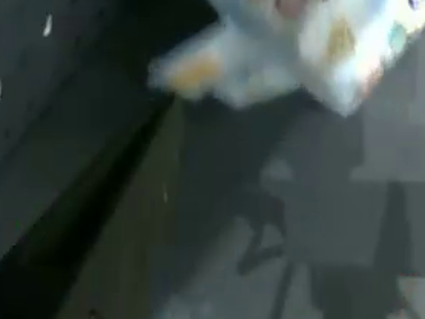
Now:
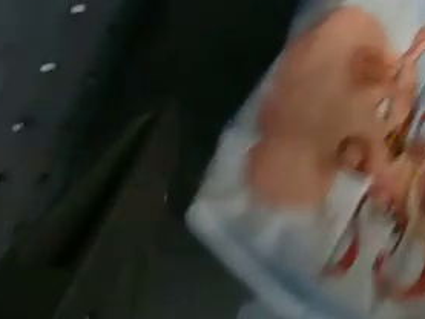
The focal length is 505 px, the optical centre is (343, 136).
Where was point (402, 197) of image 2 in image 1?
out of view
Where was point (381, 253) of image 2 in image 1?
out of view
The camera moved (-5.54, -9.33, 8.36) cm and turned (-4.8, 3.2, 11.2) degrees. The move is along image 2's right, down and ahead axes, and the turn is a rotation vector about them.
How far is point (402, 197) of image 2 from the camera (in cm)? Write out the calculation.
Same point in image 1: out of view, so can't triangulate
Estimated depth: about 10.8 cm
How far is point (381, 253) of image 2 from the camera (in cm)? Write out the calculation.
Same point in image 1: out of view, so can't triangulate
Estimated depth: about 10.9 cm
